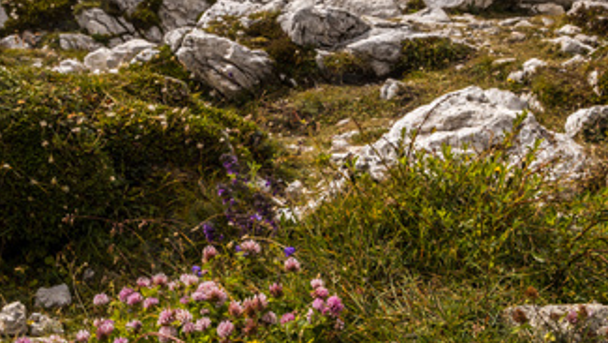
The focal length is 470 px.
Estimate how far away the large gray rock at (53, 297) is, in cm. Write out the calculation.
Endpoints: (34, 300), (71, 294)
Physical size ≈ 37.5 cm
Apparent size = √((71 − 34)² + (300 − 294)²) = 37 px
Distance from the camera = focal length × physical size ÷ apparent size = 470 × 37.5 ÷ 37 = 476.4 cm
